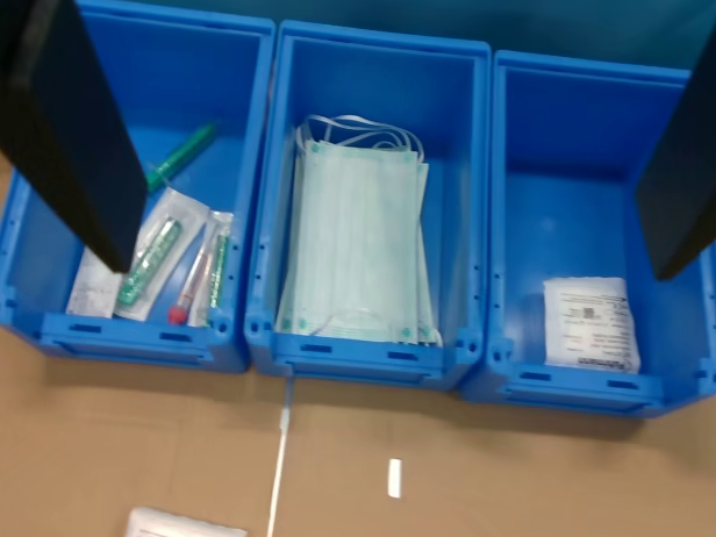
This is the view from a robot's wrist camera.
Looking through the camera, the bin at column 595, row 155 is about 0.602 meters away.
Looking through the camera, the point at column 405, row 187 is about 0.593 meters away.
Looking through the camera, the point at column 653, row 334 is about 0.524 meters away.
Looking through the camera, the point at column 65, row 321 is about 0.489 meters away.
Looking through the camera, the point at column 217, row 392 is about 0.533 meters away.
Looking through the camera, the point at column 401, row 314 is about 0.542 meters away.
